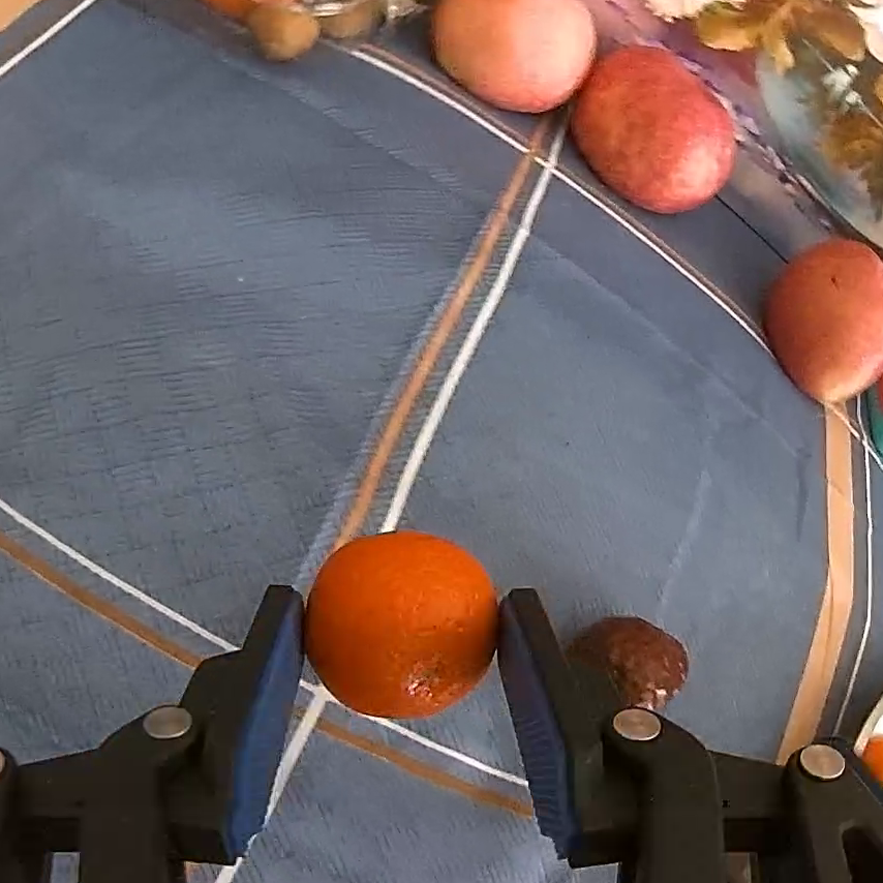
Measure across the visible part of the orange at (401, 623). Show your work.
True size ≈ 3.5 cm
Endpoints: (401, 530), (401, 717)
Apparent size = 717 − 530 = 187 px
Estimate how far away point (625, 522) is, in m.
0.199
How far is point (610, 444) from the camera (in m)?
0.207
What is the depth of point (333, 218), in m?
0.196
